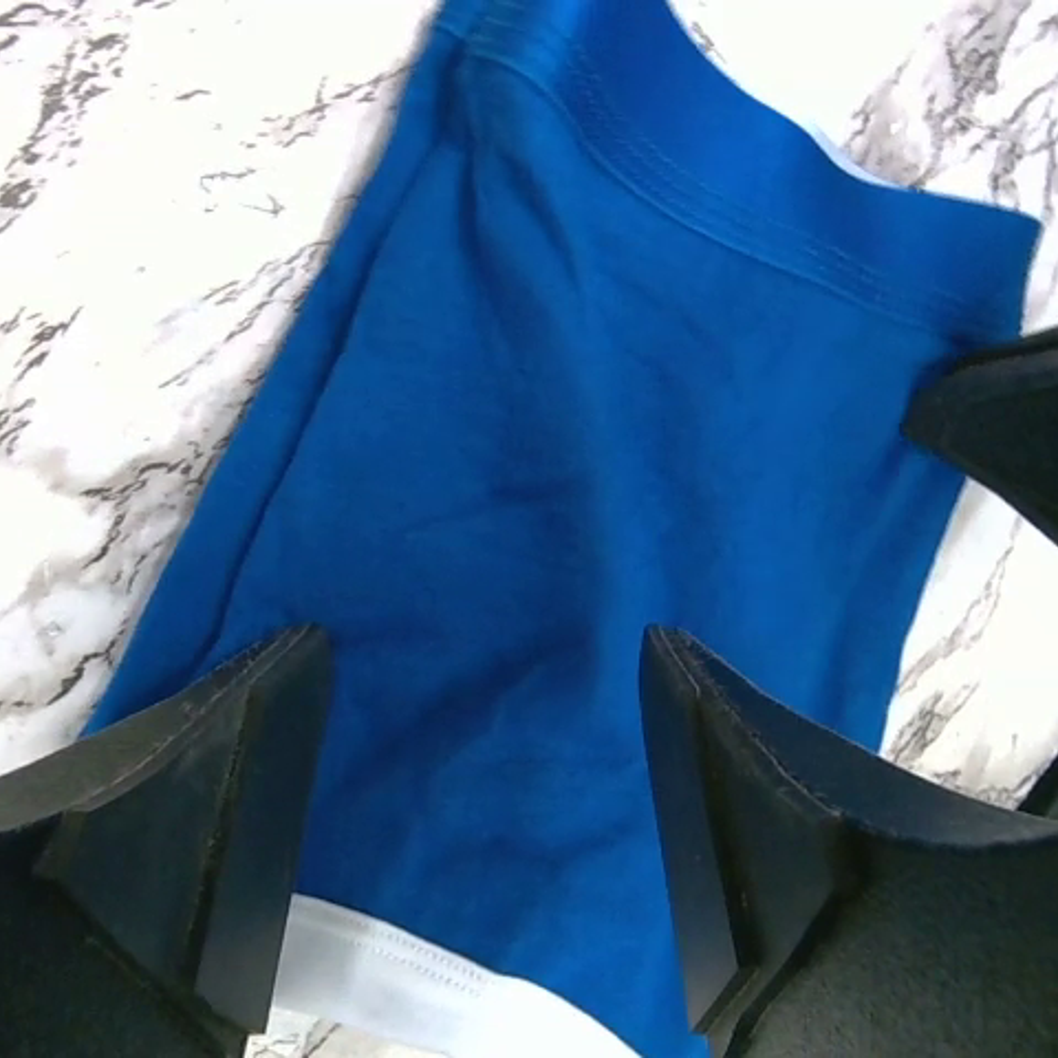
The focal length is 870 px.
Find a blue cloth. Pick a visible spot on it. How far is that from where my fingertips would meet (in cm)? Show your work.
Where the fingertips would meet: pixel (479, 649), depth ≈ 14.9 cm
Blue cloth: pixel (611, 342), depth ≈ 16.8 cm
Ahead = object depth - fingertip depth = 16.8 - 14.9 = 1.9 cm
Right of the fingertips ≈ 2.5 cm
Down from the fingertips ≈ -5.7 cm
Distance = sqrt(ahead^2 + right^2 + down^2) = sqrt(1.9^2 + 2.5^2 + (-5.7)^2) = 6.5 cm
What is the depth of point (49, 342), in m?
0.127
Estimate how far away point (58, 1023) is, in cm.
6.7
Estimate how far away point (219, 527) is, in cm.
14.2
